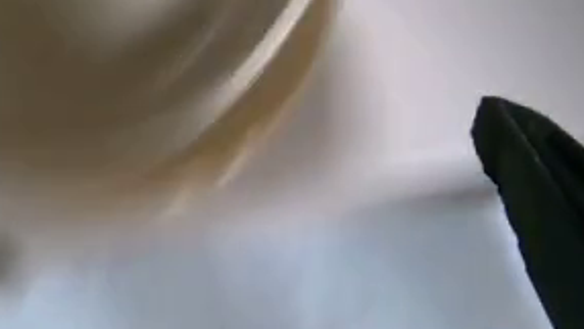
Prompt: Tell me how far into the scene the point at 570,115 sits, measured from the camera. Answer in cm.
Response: 47.7 centimeters

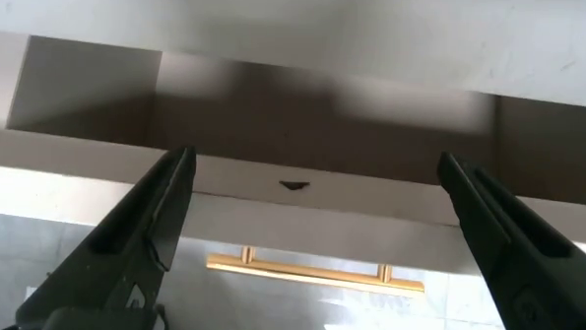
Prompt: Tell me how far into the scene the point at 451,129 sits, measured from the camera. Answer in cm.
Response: 30.4 centimeters

